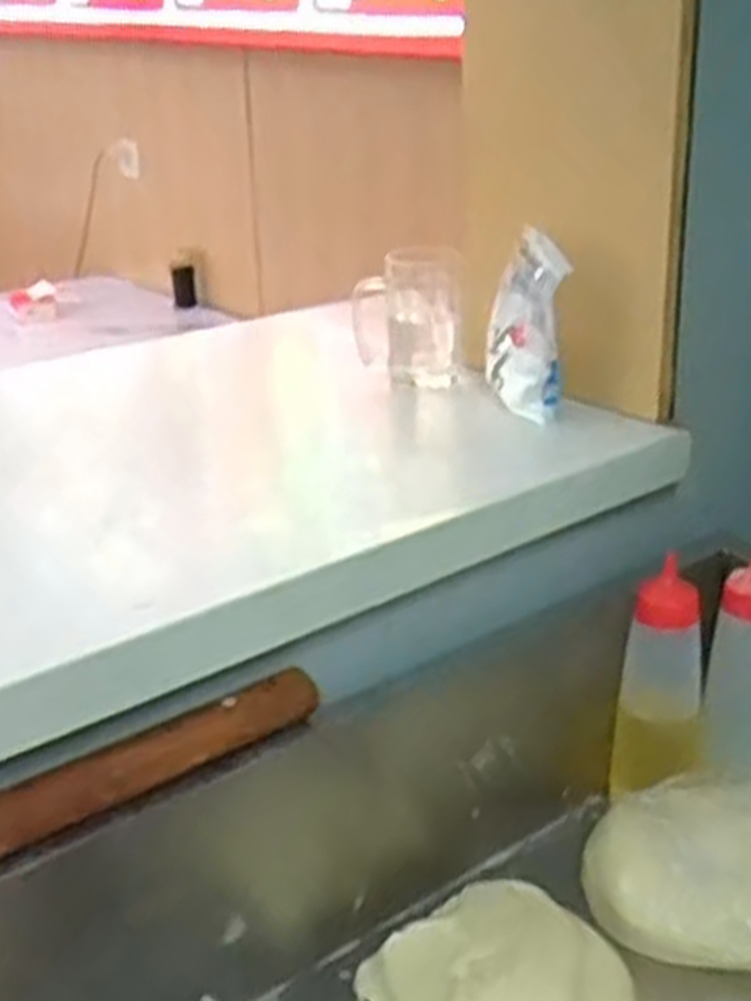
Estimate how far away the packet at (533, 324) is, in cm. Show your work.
Endpoints: (536, 228), (519, 416)
Real size ≈ 15.9 cm
Size in pixels = √((536 - 519)² + (416 - 228)²) = 189 px
Focal length ≈ 1230 px
Distance = focal length × real size / size in pixels = 1230 × 15.9 / 189 = 103.5 cm
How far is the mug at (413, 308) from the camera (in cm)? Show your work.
Endpoints: (413, 246), (413, 385)
Real size ≈ 12.5 cm
Size in pixels = 385 - 246 = 139 px
Distance = focal length × real size / size in pixels = 1230 × 12.5 / 139 = 110.6 cm
